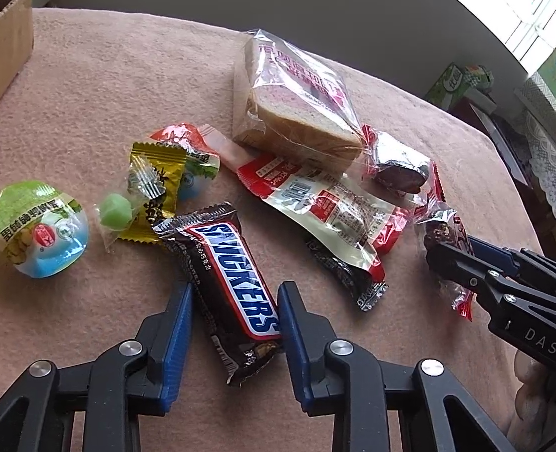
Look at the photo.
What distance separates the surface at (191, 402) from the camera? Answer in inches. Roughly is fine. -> 4 in.
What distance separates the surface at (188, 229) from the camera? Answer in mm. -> 118 mm.
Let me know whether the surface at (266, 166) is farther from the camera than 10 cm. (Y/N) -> Y.
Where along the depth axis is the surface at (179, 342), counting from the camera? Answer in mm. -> 81 mm.
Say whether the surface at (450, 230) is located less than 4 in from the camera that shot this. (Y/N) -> N.
